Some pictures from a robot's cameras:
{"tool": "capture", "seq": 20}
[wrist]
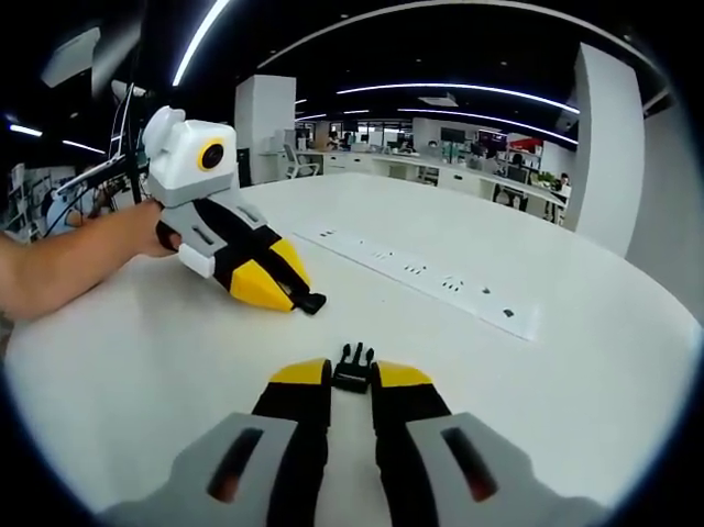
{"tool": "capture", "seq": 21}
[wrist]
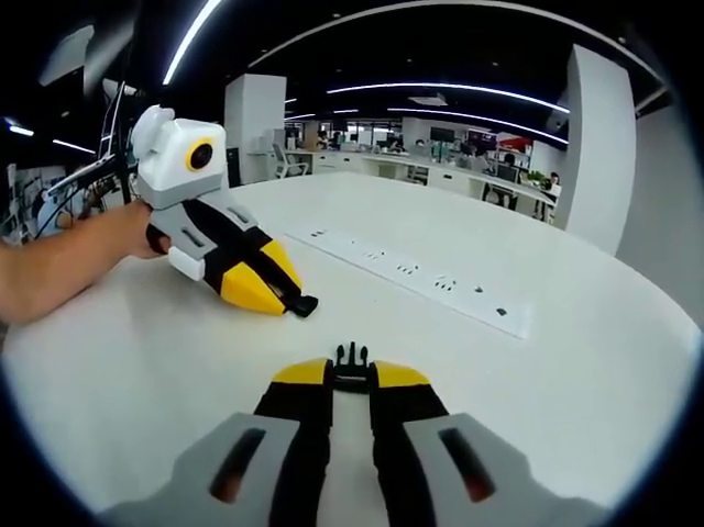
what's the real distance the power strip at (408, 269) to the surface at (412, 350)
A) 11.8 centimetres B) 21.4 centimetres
A)
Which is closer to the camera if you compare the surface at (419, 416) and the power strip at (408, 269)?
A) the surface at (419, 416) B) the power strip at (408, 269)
A)
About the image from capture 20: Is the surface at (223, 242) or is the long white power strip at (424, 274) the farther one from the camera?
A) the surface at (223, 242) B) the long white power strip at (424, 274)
B)
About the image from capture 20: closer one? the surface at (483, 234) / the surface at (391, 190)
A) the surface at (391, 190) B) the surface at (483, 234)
B)
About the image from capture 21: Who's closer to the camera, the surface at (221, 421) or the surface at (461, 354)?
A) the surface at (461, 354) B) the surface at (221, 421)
B)
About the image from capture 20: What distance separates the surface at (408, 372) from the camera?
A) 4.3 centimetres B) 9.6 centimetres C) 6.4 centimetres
B)
